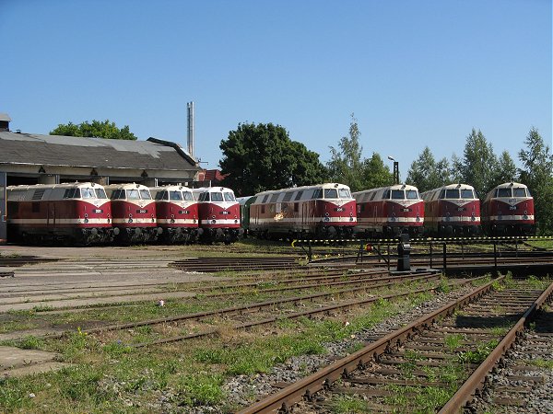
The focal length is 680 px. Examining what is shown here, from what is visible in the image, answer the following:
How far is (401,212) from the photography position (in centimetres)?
3609

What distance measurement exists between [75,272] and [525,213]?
88.0 feet

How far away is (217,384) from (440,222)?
32.5m

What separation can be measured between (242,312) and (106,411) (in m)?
6.57

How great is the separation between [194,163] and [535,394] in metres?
42.3

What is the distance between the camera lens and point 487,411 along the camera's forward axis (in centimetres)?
650

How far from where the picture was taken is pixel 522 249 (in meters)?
32.9

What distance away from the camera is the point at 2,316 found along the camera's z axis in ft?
39.0

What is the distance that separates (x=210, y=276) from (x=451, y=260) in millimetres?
9928

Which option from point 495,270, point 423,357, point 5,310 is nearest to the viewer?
point 423,357

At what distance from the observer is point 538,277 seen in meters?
21.4

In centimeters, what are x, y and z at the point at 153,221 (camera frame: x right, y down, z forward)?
(-656, 76, 3638)

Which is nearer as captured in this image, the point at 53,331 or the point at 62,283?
the point at 53,331

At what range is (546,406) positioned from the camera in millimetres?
6848

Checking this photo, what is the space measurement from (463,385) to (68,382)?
13.7ft

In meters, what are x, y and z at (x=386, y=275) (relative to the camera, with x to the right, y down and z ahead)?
(3.36, 2.10, 20.81)

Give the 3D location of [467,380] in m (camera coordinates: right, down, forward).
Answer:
(2.02, 1.83, 7.20)

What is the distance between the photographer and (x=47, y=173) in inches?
1597

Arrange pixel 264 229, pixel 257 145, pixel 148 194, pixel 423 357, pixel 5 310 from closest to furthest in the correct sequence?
pixel 423 357, pixel 5 310, pixel 148 194, pixel 264 229, pixel 257 145

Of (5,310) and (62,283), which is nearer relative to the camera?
(5,310)

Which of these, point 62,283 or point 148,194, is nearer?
point 62,283

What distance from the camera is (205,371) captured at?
27.1ft

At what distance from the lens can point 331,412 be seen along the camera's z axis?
656 cm
